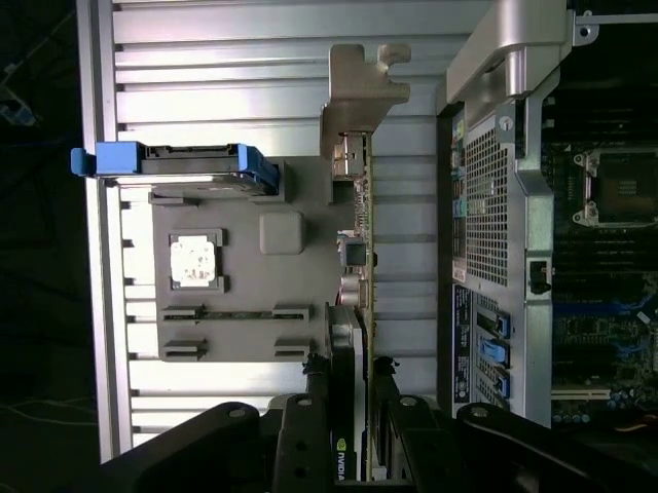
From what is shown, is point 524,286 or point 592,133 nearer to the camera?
point 524,286

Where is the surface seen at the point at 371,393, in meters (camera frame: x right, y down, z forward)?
(0.015, 0.049, 0.138)

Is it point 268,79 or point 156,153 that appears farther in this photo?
point 268,79

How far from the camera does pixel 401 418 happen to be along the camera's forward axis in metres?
0.100

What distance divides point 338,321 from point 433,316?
11.21 inches

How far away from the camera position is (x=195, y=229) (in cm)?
39.7

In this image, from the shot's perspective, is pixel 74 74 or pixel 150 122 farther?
pixel 74 74

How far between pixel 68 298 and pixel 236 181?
4.232 ft

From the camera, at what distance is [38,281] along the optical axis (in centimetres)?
128.9

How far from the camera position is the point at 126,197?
41.7cm

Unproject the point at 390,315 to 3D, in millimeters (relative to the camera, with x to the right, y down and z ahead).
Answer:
(64, 66, 415)

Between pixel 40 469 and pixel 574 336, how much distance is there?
66.26 inches

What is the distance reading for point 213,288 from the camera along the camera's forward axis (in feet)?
1.309

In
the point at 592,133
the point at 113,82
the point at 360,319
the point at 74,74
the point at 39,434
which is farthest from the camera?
the point at 39,434

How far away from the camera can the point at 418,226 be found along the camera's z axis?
1.336 ft

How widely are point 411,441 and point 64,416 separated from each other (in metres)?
1.620

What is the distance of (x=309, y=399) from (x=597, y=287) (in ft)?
1.251

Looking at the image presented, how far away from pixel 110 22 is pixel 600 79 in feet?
1.572

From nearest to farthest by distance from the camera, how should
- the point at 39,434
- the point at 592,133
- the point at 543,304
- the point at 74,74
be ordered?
the point at 543,304 < the point at 592,133 < the point at 74,74 < the point at 39,434

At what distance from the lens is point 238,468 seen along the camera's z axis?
0.096 meters

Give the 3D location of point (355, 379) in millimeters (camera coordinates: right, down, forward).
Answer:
(9, 44, 139)

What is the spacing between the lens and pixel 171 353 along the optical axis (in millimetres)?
396

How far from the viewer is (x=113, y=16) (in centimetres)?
41.0
